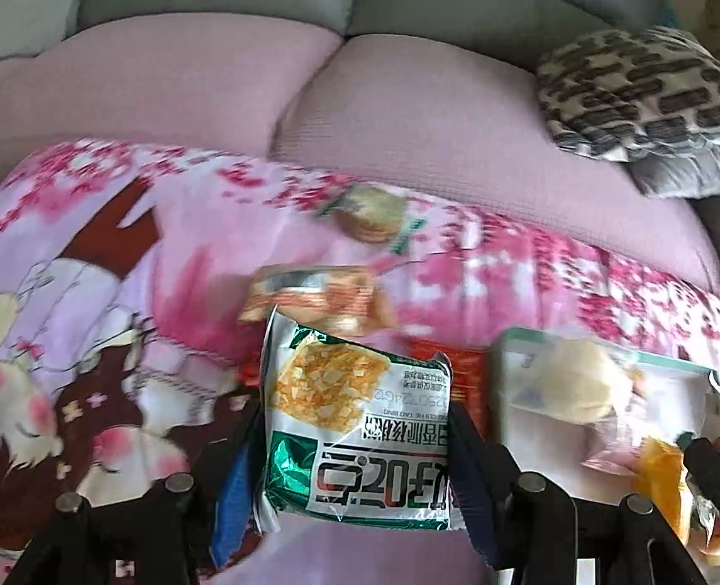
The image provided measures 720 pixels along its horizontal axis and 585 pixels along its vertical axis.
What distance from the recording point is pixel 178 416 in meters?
0.209

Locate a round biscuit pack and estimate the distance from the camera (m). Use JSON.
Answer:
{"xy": [371, 211], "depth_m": 0.310}

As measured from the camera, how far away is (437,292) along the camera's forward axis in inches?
11.67

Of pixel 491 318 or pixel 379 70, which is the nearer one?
pixel 491 318

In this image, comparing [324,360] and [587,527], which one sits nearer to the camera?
[587,527]

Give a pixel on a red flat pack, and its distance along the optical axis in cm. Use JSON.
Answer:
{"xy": [471, 374], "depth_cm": 24.9}

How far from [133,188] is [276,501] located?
32.2 centimetres

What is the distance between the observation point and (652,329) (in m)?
0.321

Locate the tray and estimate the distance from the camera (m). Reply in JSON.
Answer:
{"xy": [515, 343], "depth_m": 0.245}

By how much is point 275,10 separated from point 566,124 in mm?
658

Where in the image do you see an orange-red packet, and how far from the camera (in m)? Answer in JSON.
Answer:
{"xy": [315, 299], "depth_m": 0.233}

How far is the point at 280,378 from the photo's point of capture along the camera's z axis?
9.9 centimetres

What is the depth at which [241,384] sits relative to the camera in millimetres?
229

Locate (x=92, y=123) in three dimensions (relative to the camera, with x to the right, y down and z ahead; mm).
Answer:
(-349, -228, 382)

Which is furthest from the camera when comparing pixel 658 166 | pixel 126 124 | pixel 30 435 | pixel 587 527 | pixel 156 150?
pixel 658 166

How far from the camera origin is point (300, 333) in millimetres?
108

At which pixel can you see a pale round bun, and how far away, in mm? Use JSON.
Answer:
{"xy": [579, 388], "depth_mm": 209}

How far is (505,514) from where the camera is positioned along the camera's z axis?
66mm

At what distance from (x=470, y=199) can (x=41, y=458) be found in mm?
439

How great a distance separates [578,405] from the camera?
207mm

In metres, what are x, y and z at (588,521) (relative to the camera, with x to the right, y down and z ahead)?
(0.050, 0.048, 0.062)

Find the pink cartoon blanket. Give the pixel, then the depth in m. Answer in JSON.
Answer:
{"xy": [38, 318], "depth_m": 0.210}

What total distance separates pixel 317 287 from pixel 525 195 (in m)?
0.291
